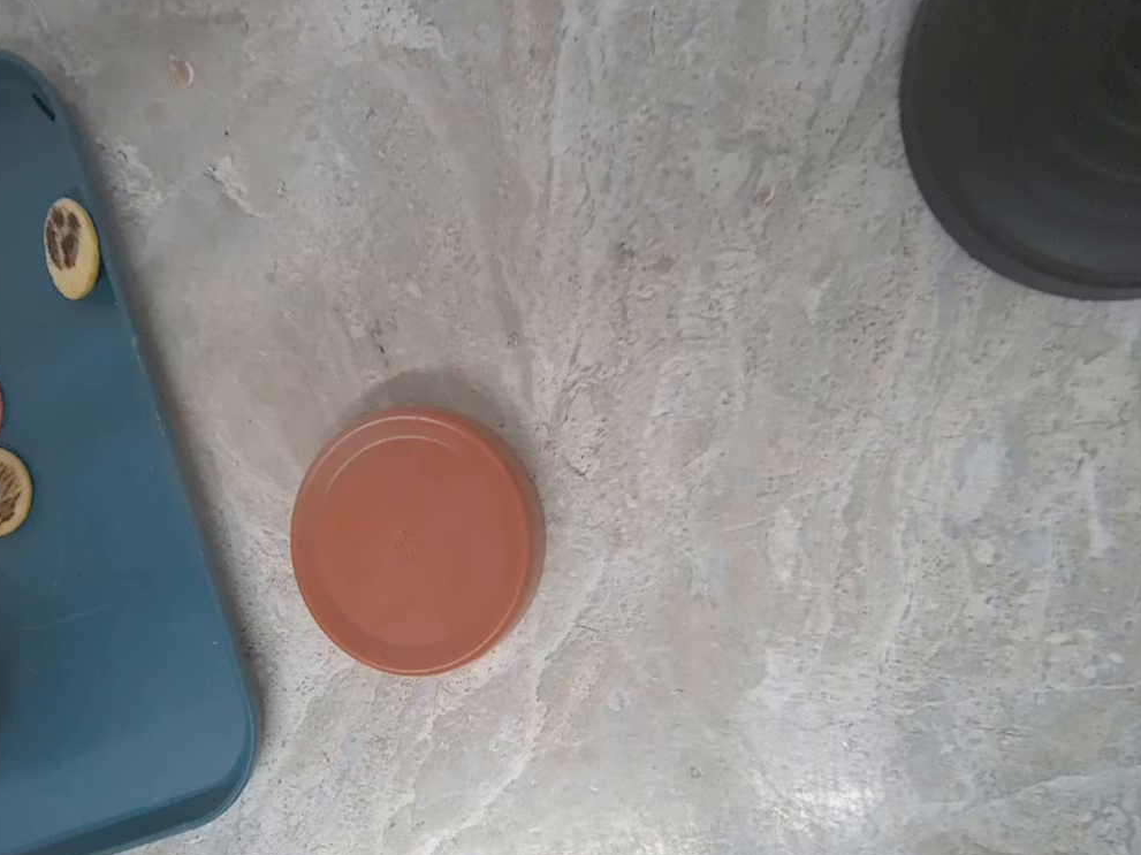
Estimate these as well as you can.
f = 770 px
A gripper closing on the lid at pixel <418, 519> needs an opening of about 8 centimeters.
Relative to the camera, the lid at pixel <418, 519> sits at a depth of 25 centimeters.
